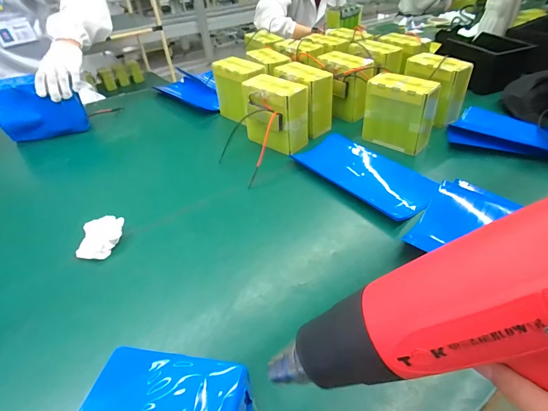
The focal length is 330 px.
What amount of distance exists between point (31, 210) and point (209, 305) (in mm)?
483

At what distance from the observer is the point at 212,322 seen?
480 mm

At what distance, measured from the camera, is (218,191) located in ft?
2.278

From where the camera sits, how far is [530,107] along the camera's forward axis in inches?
31.37

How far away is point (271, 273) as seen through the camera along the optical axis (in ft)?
1.737

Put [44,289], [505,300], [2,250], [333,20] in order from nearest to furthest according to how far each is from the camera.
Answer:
[505,300]
[44,289]
[2,250]
[333,20]

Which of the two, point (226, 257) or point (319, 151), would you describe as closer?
point (226, 257)

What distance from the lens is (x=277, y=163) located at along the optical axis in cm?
73.8

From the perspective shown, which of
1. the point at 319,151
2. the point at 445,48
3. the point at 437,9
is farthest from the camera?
the point at 437,9

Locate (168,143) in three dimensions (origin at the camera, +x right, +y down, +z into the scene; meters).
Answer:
(-0.268, -0.158, 0.875)

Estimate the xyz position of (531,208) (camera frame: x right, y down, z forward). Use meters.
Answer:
(0.139, 0.001, 0.173)

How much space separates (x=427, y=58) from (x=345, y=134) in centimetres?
26.5

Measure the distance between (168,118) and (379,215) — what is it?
0.672m

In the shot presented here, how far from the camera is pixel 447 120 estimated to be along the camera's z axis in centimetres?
81.4

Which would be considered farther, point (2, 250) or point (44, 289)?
point (2, 250)

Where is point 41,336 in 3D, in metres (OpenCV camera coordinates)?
(-0.316, 0.179, 0.476)

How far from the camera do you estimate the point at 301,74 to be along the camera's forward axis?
779mm

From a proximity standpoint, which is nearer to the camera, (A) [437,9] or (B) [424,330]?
(B) [424,330]

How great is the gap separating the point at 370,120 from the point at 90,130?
2.488ft

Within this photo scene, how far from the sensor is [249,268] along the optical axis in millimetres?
547

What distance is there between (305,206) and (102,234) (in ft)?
1.168

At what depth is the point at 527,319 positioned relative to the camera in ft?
0.503

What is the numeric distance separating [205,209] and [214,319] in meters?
0.237
